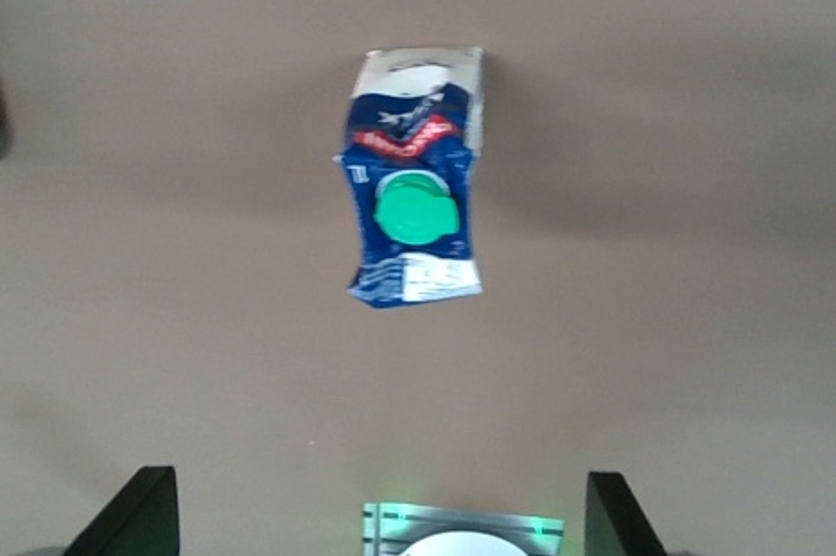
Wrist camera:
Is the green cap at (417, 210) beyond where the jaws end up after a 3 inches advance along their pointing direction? Yes
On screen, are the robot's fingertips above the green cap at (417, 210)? No
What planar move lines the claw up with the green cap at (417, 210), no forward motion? Right 0.2 inches, then up 2.1 inches
